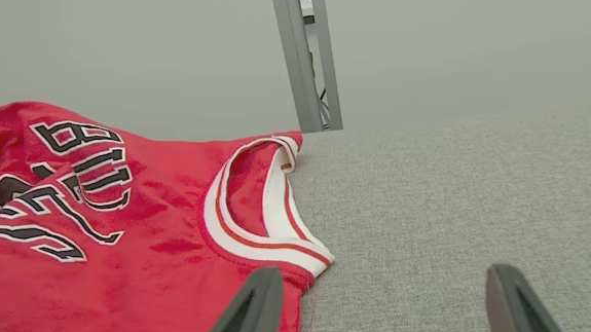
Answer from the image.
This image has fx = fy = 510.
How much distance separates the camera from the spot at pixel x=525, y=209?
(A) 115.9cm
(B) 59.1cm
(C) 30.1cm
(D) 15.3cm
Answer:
C
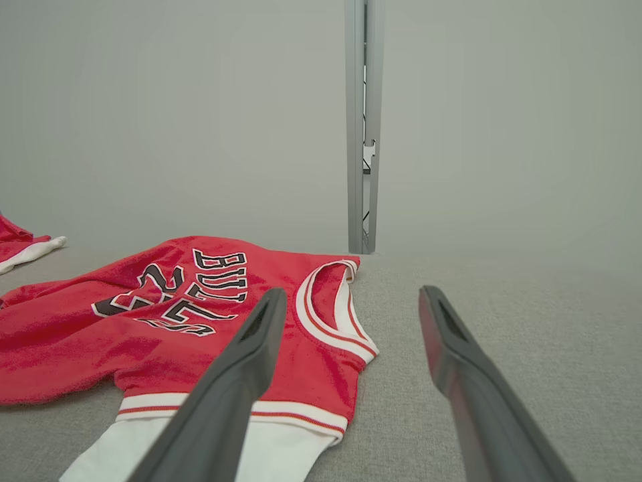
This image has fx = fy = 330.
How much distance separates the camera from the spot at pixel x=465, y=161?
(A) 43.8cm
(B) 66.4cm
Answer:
B
